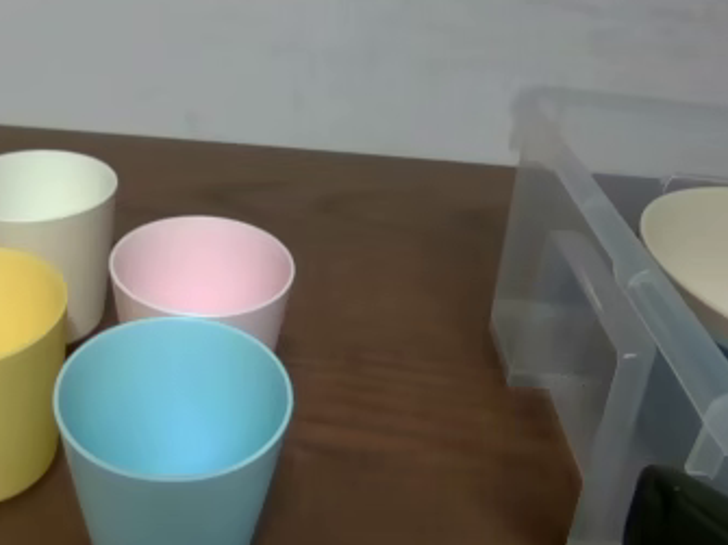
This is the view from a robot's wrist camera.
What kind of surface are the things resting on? They are resting on a dark brown wooden surface.
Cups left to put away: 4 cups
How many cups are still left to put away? 4 cups
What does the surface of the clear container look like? It is smooth, translucent plastic.
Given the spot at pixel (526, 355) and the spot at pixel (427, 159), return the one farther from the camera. The spot at pixel (427, 159).
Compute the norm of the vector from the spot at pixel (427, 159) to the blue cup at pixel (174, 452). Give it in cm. 40.8 centimeters.
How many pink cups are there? There is one pink cup.
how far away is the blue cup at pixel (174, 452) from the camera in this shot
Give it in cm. 27.9 centimeters.
